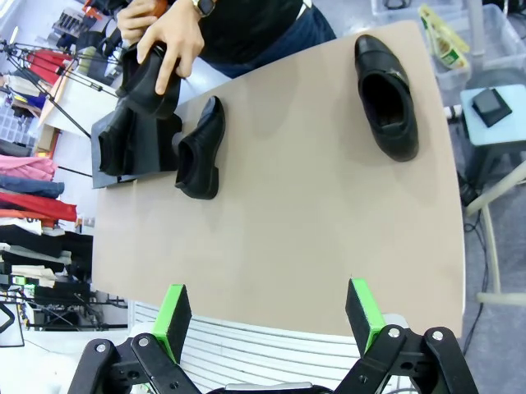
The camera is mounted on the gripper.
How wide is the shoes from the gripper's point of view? 9.2 cm
